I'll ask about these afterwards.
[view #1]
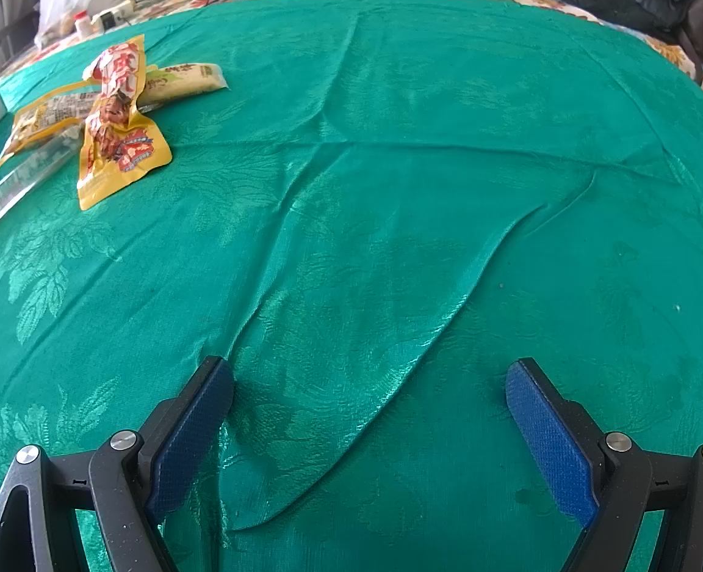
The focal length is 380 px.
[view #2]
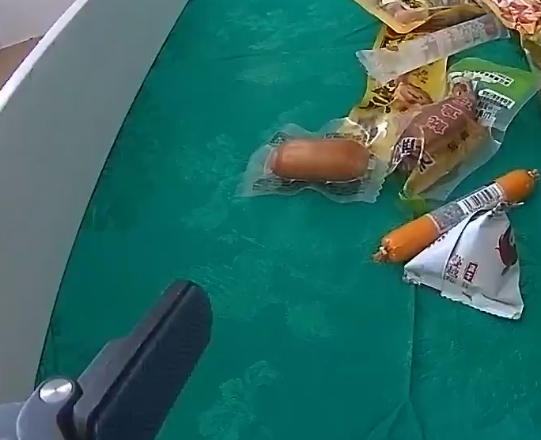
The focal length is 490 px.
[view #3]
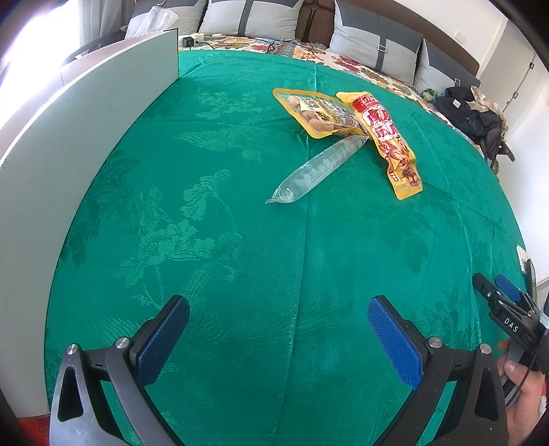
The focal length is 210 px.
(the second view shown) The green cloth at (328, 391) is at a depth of 206 millimeters.
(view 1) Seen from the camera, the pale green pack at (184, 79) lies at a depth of 220 millimeters.
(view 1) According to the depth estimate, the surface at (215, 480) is 100 millimeters from the camera.
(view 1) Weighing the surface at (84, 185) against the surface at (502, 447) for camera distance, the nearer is the surface at (502, 447).
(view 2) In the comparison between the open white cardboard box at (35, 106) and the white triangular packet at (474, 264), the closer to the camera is the white triangular packet.
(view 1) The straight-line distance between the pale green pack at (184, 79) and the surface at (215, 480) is 251 millimeters.
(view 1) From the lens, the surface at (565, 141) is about 183 millimeters away.
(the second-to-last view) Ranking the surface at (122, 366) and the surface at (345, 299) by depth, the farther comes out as the surface at (345, 299).
